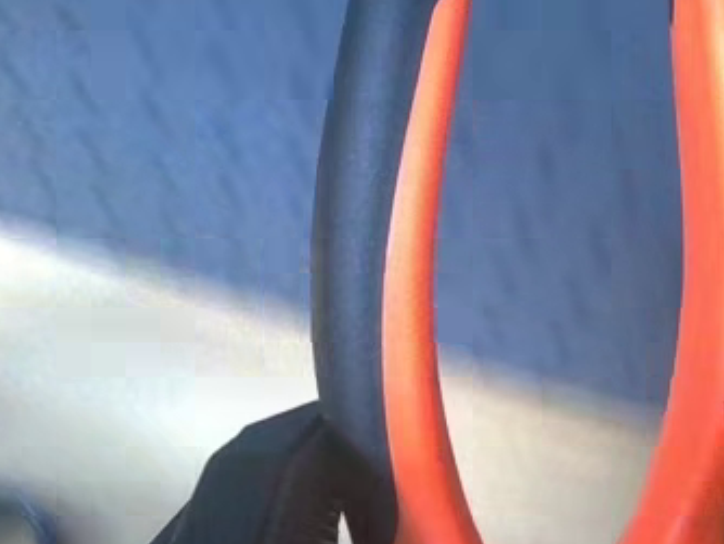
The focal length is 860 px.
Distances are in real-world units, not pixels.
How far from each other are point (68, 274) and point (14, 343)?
32 mm

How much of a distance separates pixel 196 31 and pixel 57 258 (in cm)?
12.7

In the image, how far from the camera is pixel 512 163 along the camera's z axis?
0.24 meters

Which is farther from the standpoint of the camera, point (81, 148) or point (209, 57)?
point (81, 148)

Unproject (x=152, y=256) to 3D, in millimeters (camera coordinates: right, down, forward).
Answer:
(-73, -5, 313)

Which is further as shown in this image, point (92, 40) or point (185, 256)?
point (185, 256)

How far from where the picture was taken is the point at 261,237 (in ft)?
0.95

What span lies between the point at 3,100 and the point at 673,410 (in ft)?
0.84

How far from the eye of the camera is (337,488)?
8.8cm

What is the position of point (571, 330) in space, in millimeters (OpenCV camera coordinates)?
(68, 19, 274)

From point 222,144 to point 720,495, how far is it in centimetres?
21.1

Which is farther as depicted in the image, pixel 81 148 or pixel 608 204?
pixel 81 148

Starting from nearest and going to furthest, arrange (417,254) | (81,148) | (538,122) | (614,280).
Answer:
(417,254)
(538,122)
(614,280)
(81,148)

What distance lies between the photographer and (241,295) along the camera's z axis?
312mm

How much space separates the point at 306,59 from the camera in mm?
234

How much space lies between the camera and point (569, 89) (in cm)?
21.4

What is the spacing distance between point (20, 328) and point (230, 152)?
0.12m

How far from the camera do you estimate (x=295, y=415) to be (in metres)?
0.09

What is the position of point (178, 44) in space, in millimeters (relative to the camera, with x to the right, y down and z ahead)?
(-49, -62, 246)

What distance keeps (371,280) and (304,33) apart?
15.6 cm

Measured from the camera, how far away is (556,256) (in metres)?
0.26

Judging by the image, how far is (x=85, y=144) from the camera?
11.30 inches

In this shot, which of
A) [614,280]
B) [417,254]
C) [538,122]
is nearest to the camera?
[417,254]
